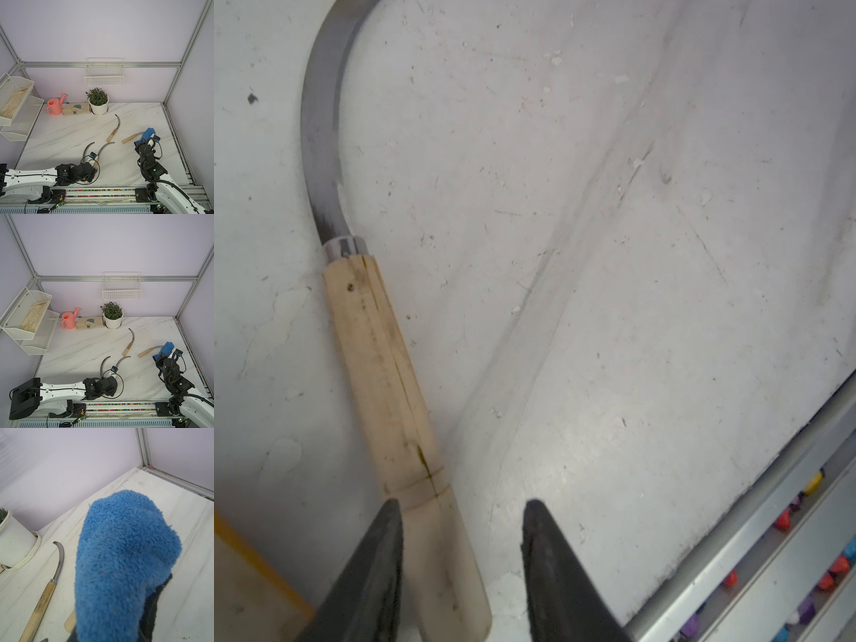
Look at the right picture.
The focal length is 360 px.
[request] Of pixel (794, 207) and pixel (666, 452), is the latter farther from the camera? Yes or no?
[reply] No.
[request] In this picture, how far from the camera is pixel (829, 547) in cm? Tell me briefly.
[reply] Pixel (829, 547) sits 19.4 centimetres from the camera.
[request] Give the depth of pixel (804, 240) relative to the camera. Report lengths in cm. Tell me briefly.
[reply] The picture puts pixel (804, 240) at a depth of 22.2 centimetres.
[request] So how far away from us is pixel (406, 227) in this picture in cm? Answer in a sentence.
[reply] In this image, the depth of pixel (406, 227) is roughly 15.0 centimetres.
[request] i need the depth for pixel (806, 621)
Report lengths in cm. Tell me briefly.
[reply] Pixel (806, 621) has a depth from the camera of 18.3 centimetres.
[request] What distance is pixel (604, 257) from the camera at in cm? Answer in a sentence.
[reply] Relative to the camera, pixel (604, 257) sits at a depth of 17.9 centimetres.
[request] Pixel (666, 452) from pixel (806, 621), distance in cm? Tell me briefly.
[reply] The Euclidean distance from pixel (666, 452) to pixel (806, 621) measures 9.2 centimetres.
